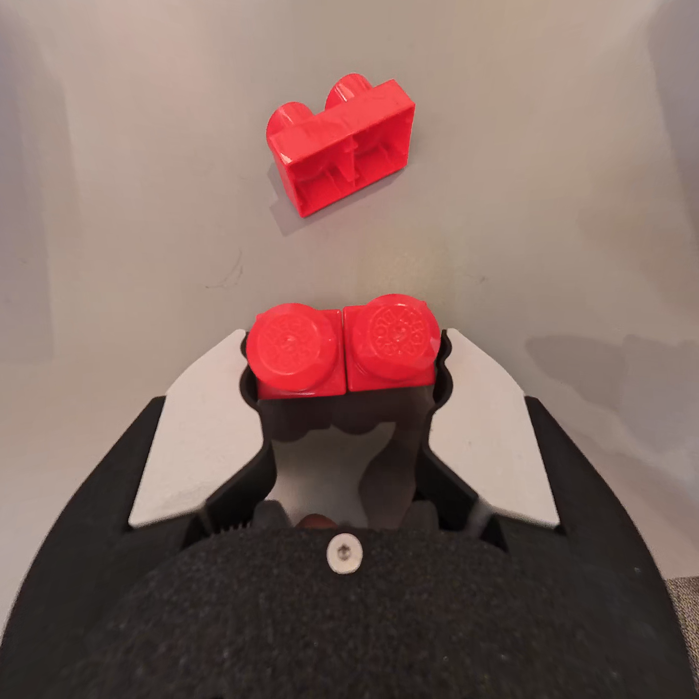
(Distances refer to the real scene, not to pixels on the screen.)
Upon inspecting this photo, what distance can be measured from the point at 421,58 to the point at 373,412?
202 millimetres

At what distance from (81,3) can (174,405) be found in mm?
262

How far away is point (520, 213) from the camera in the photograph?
154 millimetres

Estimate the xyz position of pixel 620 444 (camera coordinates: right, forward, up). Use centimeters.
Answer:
(12.6, 13.7, -4.4)

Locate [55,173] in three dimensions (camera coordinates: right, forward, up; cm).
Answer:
(-15.8, 15.7, 9.5)

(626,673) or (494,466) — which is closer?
(626,673)

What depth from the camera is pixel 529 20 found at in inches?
6.80

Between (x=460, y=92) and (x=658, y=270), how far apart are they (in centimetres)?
14.2

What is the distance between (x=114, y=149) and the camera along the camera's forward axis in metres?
0.160

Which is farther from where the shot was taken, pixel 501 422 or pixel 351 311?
pixel 351 311

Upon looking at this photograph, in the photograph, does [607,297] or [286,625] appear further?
[607,297]

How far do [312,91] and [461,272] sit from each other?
0.133 meters

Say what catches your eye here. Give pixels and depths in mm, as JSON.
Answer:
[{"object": "two-stud block", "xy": [342, 145], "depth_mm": 129}, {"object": "grey table", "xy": [113, 189], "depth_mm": 156}]

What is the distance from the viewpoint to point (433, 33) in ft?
0.562

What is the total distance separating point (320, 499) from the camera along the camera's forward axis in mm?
133

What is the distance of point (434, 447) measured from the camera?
72 mm

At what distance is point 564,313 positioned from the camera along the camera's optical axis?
146mm

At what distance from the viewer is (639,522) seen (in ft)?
0.431
